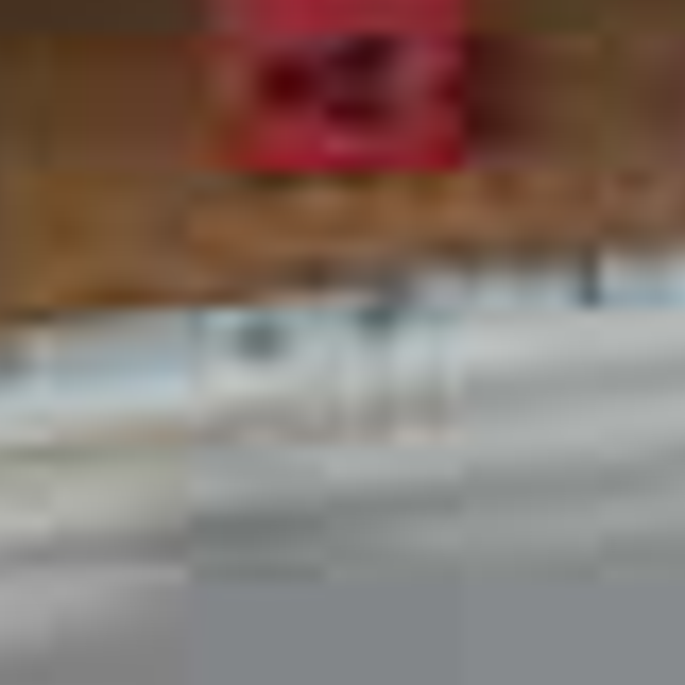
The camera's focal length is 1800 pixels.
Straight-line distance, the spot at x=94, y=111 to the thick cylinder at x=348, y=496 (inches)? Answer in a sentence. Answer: I can't see the thick cylinder here.
Any small reddish-pink cube in view? Answer: yes
Distance of the spot at x=8, y=659 from the lens (inches)? Answer in a sentence. Answer: It's about 8.5in away.
